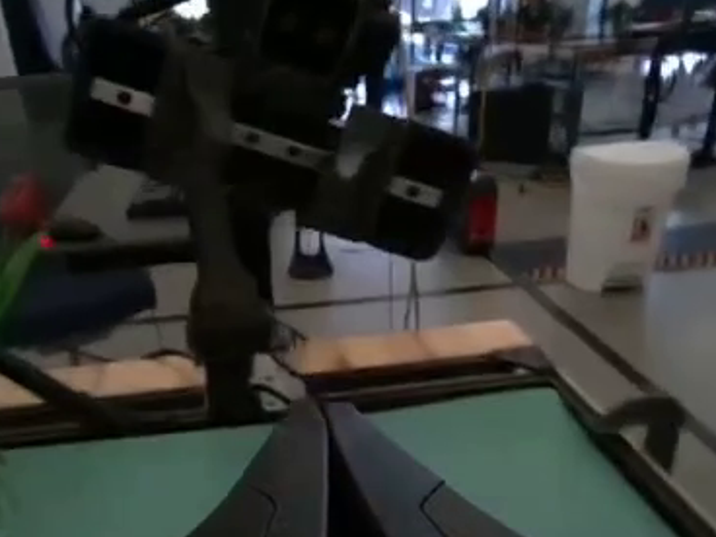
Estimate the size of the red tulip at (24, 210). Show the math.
True size ≈ 4.0 cm
Edge pixels: (12, 184), (34, 229)
Size in the image = sqrt((34 - 12)^2 + (229 - 184)^2) = 50 px
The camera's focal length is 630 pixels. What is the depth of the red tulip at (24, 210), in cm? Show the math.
Depth = focal length * true size / size in the image = 630 * 4.0 / 50 = 50.4 cm
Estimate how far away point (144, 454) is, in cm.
65.6
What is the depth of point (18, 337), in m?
1.701
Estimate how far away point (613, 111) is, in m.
4.419
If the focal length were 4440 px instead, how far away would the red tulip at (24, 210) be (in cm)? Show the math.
Depth = focal length * true size / size in the image = 4440 * 4.0 / 50 = 355.2 cm
